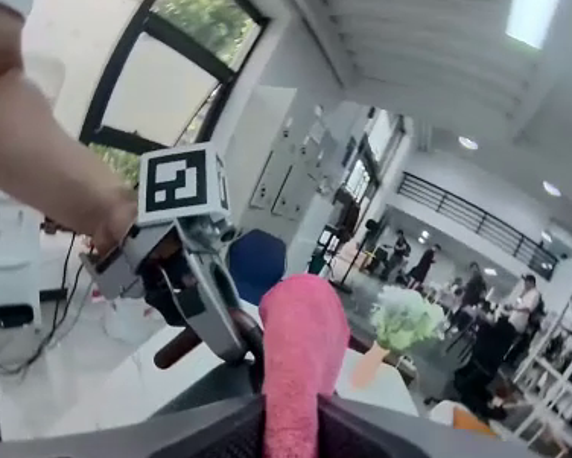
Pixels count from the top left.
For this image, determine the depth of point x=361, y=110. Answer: ~3.368 meters
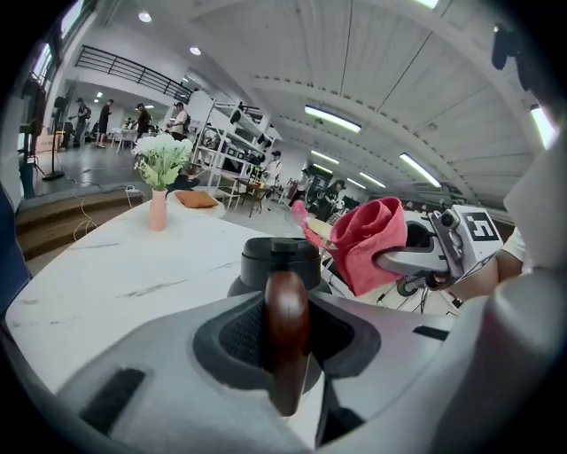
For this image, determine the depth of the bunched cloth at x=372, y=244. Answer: ~0.112 meters
